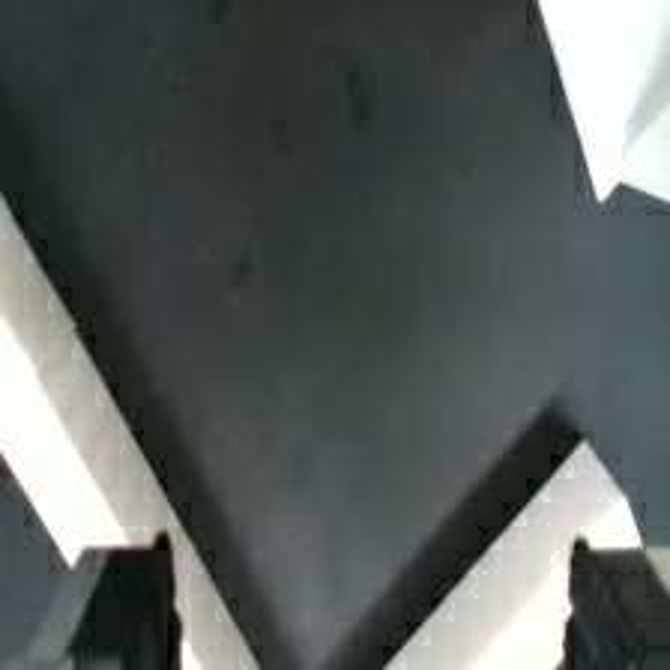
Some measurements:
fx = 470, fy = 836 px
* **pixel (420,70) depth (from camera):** 7.0 in
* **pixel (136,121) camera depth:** 7.0 in
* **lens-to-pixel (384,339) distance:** 7.7 in
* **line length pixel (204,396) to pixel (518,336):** 5.2 in
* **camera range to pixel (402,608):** 8.5 in
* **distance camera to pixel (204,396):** 7.7 in
